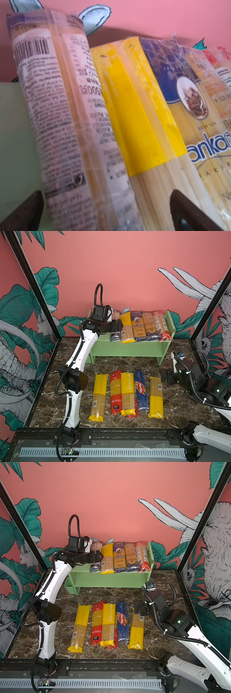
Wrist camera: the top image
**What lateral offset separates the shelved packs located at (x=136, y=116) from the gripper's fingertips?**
right: 0.031m

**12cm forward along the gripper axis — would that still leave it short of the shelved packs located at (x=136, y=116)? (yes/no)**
no

